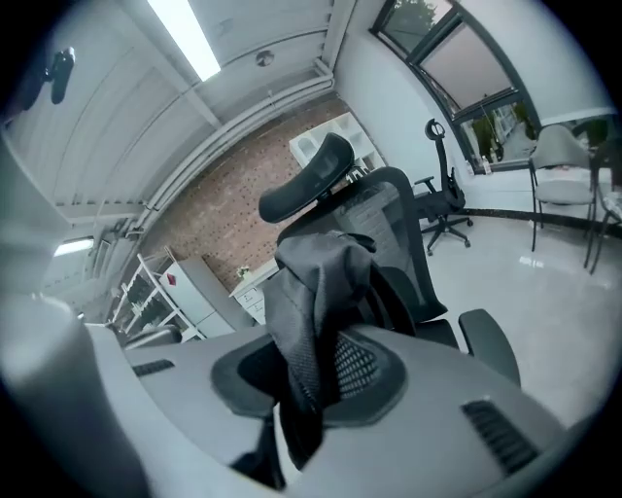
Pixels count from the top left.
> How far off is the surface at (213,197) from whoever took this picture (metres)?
1.92m or so.
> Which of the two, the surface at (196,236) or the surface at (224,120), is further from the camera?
The surface at (196,236) is the farther one.
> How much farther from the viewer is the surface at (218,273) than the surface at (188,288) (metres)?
By about 0.60m.
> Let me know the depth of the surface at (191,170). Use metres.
Close to 1.58m.
